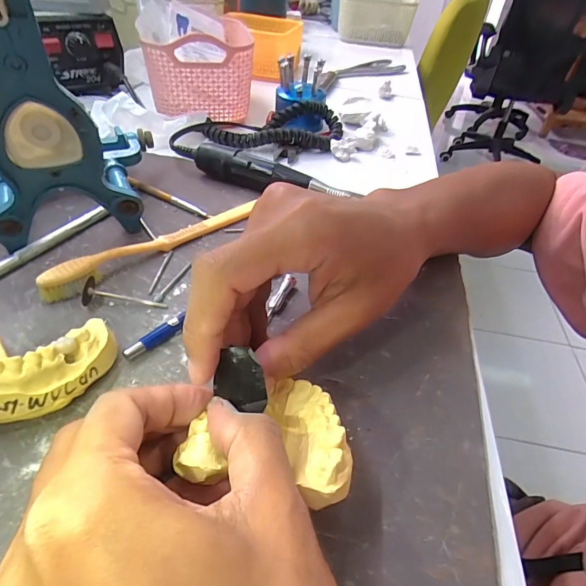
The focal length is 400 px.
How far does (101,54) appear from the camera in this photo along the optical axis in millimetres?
501

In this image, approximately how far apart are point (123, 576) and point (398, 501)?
11.9cm

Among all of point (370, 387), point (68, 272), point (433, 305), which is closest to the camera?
point (370, 387)

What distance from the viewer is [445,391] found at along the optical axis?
211 millimetres

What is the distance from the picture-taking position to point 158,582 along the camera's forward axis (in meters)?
0.09

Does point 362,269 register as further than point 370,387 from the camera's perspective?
No

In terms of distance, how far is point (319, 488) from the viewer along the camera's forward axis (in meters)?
0.13

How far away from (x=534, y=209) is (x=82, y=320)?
33.9 cm

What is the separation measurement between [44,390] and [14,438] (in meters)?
0.03

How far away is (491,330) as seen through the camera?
1426 millimetres

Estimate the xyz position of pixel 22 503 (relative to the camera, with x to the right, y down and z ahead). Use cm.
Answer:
(-10.5, 8.2, 15.6)

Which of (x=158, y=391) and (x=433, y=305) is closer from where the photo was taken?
(x=158, y=391)

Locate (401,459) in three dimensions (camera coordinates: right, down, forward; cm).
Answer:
(4.9, 7.5, 18.2)

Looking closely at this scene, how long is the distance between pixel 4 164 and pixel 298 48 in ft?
1.96

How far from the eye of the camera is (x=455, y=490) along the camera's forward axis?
0.570ft

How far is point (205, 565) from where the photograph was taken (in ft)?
0.30

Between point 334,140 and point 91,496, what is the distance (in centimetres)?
40.2

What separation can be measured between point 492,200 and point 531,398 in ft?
4.36

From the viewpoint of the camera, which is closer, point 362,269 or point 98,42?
point 362,269

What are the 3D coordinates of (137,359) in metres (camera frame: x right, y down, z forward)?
(-0.081, 0.035, 0.209)

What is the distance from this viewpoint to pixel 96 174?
0.832 ft

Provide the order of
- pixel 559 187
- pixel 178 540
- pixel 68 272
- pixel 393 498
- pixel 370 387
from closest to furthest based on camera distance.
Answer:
pixel 178 540 → pixel 393 498 → pixel 370 387 → pixel 68 272 → pixel 559 187

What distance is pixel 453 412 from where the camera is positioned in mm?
203
